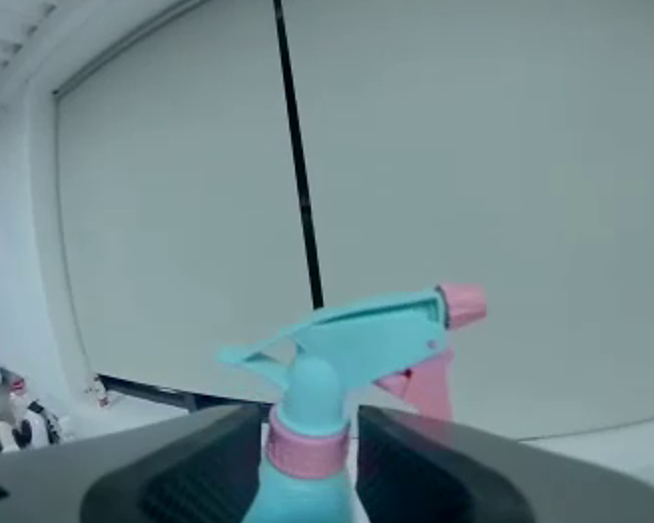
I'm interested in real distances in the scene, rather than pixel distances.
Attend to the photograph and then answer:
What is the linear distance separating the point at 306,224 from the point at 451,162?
0.591 m

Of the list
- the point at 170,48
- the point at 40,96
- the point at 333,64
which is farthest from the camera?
the point at 40,96

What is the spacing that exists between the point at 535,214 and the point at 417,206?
0.424m

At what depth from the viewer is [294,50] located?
1.085 m

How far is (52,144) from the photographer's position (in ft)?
5.132

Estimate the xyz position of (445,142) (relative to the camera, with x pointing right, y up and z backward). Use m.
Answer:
(0.427, 0.420, -0.999)

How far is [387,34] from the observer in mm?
984

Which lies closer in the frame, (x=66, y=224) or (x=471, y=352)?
(x=471, y=352)

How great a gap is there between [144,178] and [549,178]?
1.804 meters

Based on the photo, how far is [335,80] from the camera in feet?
3.487

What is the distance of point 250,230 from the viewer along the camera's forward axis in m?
1.250

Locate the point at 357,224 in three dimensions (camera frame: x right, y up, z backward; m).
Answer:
(0.118, 0.139, -1.125)

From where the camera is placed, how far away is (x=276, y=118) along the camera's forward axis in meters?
1.148

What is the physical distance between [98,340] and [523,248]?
2.445 meters

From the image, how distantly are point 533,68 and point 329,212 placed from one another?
0.942 m

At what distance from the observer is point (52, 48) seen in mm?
1173

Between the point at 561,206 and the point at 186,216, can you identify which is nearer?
the point at 561,206

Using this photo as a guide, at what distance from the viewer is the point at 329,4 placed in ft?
3.331

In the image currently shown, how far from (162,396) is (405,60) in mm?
2253

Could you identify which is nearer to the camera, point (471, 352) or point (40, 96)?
point (471, 352)

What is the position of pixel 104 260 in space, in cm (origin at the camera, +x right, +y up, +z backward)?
(-135.3, 0.4, -155.1)

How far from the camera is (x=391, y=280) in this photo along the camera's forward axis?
1.119m

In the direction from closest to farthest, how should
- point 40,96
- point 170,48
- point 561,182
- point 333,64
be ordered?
point 561,182 → point 333,64 → point 170,48 → point 40,96
